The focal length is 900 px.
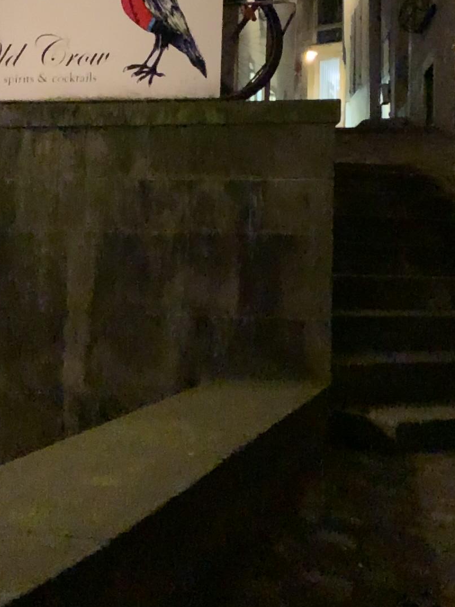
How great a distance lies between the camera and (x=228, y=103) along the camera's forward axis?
153 inches

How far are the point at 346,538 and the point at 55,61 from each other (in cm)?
246

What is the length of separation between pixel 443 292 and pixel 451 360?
638 mm

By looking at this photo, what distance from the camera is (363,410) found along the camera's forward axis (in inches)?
150

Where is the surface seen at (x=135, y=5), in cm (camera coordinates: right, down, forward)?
(-41, -133, 393)

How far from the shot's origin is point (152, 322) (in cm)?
390

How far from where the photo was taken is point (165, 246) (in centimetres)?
388

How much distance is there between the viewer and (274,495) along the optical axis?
2.80 metres

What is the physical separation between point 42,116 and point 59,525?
271 cm

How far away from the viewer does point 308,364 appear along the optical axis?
383 centimetres

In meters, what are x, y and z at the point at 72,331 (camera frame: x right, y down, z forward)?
(-0.68, 0.12, 3.95)

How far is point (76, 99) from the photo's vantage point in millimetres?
3956

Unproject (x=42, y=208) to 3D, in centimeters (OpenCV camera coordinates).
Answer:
(-82, -42, 396)

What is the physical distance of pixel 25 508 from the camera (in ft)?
5.59

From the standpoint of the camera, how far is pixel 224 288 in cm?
385
